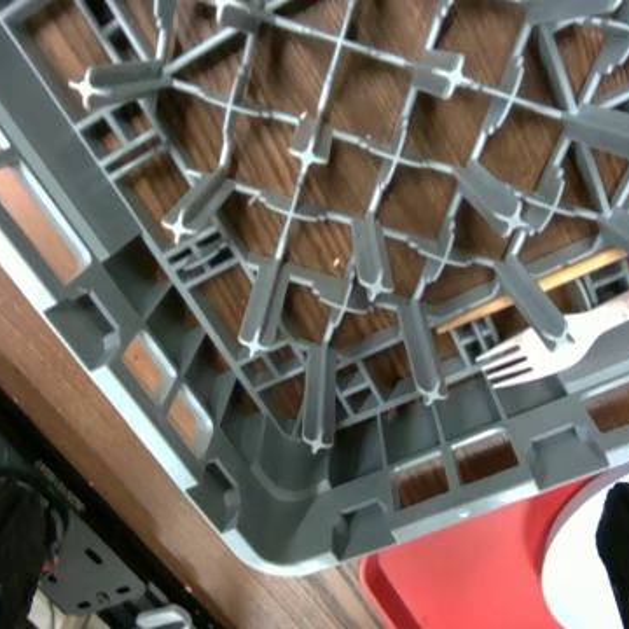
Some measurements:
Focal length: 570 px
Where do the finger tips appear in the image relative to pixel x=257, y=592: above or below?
Above.
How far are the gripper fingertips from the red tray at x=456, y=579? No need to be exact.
35 cm.
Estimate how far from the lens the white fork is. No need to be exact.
28 cm.
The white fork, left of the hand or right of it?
Right.
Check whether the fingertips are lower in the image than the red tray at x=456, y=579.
No.
